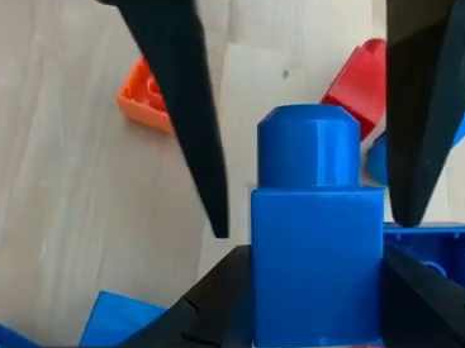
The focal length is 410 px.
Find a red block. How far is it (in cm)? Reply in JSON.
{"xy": [356, 91], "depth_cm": 21.7}
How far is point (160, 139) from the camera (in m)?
0.22
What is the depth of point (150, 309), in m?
0.17
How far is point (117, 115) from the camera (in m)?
0.22
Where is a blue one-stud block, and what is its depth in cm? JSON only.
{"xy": [317, 215], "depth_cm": 9.5}
